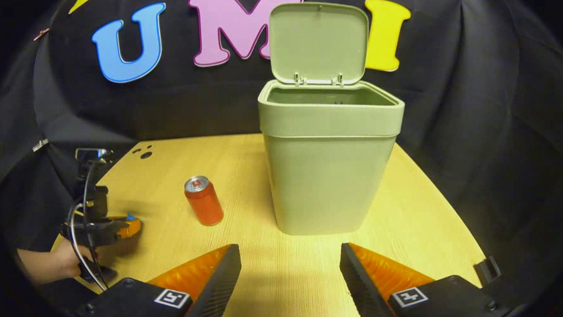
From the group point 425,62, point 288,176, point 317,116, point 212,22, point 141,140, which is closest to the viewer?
point 317,116

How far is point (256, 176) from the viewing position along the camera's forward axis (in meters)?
0.576

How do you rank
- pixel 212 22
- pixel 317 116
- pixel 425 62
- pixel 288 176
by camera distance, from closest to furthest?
pixel 317 116, pixel 288 176, pixel 212 22, pixel 425 62

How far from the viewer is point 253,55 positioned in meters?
0.540

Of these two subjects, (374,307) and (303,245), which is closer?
(374,307)

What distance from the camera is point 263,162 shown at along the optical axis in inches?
25.28

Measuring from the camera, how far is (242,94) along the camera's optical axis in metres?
0.649

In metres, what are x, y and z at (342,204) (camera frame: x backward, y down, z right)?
(-0.336, 0.091, 0.105)

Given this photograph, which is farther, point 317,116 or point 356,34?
point 356,34

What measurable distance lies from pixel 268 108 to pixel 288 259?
0.303 m

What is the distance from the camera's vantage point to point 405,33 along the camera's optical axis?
44.5 centimetres

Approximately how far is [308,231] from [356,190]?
0.475 ft

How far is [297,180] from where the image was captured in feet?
1.002

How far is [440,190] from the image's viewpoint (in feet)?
2.202

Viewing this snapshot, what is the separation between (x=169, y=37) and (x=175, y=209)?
581 millimetres

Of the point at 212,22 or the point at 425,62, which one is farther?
the point at 425,62

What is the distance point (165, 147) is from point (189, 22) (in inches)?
22.38

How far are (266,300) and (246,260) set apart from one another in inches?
3.95

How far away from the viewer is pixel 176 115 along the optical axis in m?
0.700

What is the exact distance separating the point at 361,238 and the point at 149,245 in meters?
0.473

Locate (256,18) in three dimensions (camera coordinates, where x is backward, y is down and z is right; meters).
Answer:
(-0.446, -0.452, -0.076)

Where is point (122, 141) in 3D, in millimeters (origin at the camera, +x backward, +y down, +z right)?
(-742, -94, -753)

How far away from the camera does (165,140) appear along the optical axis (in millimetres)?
818
